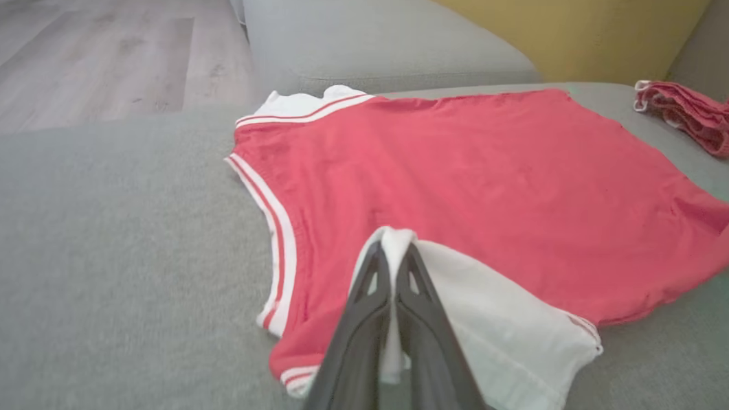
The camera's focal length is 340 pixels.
Quick one: depth of the point at (x=623, y=275)? -> About 8.6 inches.
Quick one: depth of the point at (x=700, y=277)? -> About 7.8 inches.
Quick one: depth of the point at (x=185, y=280)? -> About 8.1 inches.
Quick one: depth of the point at (x=412, y=58)? -> About 24.8 inches.
Quick one: depth of the point at (x=416, y=312)? -> About 3.0 inches.
Quick one: depth of the point at (x=271, y=211)? -> About 9.6 inches.
